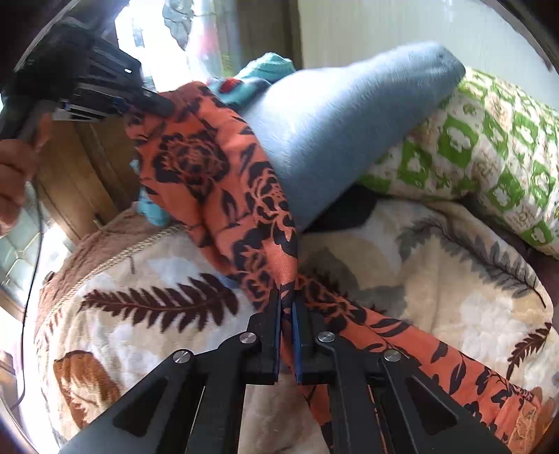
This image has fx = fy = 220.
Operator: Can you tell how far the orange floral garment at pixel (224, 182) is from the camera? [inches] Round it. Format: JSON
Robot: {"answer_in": 6}
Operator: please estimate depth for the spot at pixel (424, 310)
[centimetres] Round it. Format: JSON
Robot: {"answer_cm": 15}
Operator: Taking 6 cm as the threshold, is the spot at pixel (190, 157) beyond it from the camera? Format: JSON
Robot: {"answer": true}
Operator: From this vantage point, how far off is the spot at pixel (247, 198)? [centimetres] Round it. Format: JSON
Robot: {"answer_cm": 14}
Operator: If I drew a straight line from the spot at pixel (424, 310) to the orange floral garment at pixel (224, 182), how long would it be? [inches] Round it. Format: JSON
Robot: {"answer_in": 8}
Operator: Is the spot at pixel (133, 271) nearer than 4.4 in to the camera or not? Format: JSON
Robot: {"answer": false}
